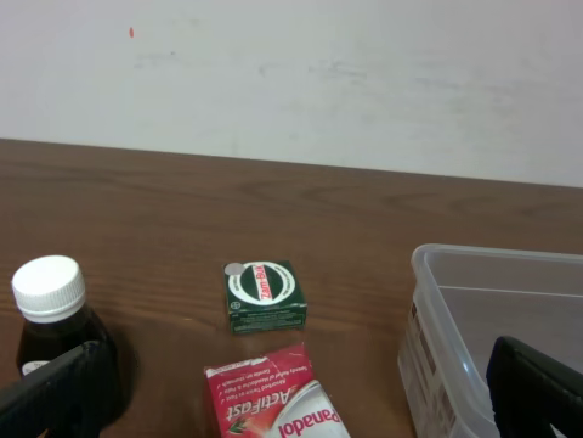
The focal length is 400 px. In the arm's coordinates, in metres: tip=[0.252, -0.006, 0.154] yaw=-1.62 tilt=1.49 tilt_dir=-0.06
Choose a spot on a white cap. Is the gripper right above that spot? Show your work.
White cap: at (49, 286)
Going straight down, the gripper lands: below the picture
Offset right in the picture ≈ -0.112 m
Offset up in the picture ≈ 0.085 m
Picture right, in the arm's axes = (cos(yaw), sin(yaw)) = (cos(-1.62), sin(-1.62)) = (-0.049, -0.999)
Picture up, in the arm's axes = (-sin(yaw), cos(yaw)) = (0.999, -0.049)
Move = offset right * picture right + offset up * picture up = -0.112 * (-0.049, -0.999) + 0.085 * (0.999, -0.049) = (0.090, 0.108) m
Target = tip + move = (0.252, -0.006) + (0.090, 0.108) = (0.342, 0.102) m
Distance to move = sqrt(0.090^2 + 0.108^2) = 0.141 m
Lined up (within 0.02 m)? 0.141 >= 0.02, so no
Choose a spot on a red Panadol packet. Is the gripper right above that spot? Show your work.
Red Panadol packet: at (279, 396)
Going straight down, the gripper lands: below the picture
Offset right in the picture ≈ 0.010 m
Offset up in the picture ≈ 0.085 m
Picture right, in the arm's axes = (cos(yaw), sin(yaw)) = (cos(-1.62), sin(-1.62)) = (-0.049, -0.999)
Picture up, in the arm's axes = (-sin(yaw), cos(yaw)) = (0.999, -0.049)
Move = offset right * picture right + offset up * picture up = 0.010 * (-0.049, -0.999) + 0.085 * (0.999, -0.049) = (0.084, -0.014) m
Target = tip + move = (0.252, -0.006) + (0.084, -0.014) = (0.336, -0.020) m
Distance to move = sqrt(0.084^2 + (-0.014)^2) = 0.085 m
Lined up (within 0.02 m)? 0.085 >= 0.02, so no
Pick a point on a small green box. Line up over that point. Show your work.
Small green box: at (264, 296)
Going straight down, the gripper lands: below the picture
Offset right in the picture ≈ -0.005 m
Offset up in the picture ≈ 0.181 m
Picture right, in the arm's axes = (cos(yaw), sin(yaw)) = (cos(-1.62), sin(-1.62)) = (-0.049, -0.999)
Picture up, in the arm's axes = (-sin(yaw), cos(yaw)) = (0.999, -0.049)
Move = offset right * picture right + offset up * picture up = -0.005 * (-0.049, -0.999) + 0.181 * (0.999, -0.049) = (0.181, -0.004) m
Target = tip + move = (0.252, -0.006) + (0.181, -0.004) = (0.433, -0.010) m
Distance to move = sqrt(0.181^2 + (-0.004)^2) = 0.181 m
Lined up before the move (within 0.02 m)? 0.181 >= 0.02, so no
